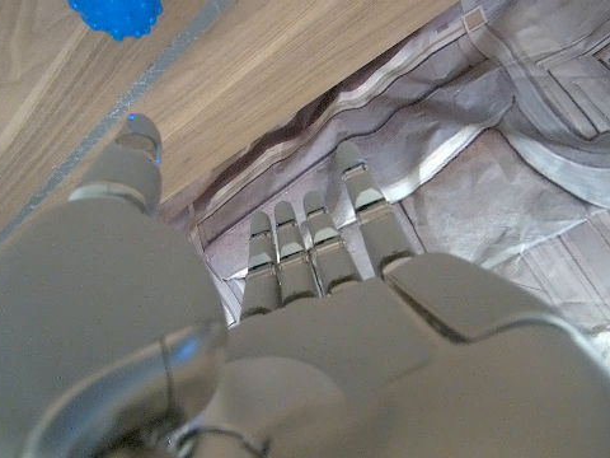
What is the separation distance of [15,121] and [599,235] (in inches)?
27.09

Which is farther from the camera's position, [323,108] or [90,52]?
[323,108]

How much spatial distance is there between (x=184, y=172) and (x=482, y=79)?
0.511m

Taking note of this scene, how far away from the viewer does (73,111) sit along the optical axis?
0.297 metres

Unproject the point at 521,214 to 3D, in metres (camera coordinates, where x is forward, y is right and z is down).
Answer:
(0.421, 0.294, -0.018)

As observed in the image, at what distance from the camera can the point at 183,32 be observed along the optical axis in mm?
272

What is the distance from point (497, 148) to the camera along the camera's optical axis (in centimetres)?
41.1

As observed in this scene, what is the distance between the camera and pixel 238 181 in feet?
1.787

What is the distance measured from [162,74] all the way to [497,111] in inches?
16.87

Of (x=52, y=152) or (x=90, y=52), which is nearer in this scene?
(x=90, y=52)

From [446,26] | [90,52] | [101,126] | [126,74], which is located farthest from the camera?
[446,26]

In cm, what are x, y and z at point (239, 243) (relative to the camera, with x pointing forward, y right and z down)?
(53.6, -12.8, 2.6)

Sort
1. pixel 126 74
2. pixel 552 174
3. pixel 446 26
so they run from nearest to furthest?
1. pixel 126 74
2. pixel 552 174
3. pixel 446 26

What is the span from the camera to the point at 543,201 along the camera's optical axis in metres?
0.410

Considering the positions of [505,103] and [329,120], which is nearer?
[505,103]

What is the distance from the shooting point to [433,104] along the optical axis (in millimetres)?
453

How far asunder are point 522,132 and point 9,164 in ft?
2.152

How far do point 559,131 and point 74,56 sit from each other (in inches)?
21.17

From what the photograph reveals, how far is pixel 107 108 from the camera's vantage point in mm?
316

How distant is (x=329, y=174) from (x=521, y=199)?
0.269 meters

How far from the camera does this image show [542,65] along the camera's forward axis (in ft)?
1.317

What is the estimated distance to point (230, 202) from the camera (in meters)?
0.540

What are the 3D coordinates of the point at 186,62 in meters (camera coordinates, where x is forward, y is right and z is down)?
(0.309, -0.133, -0.169)
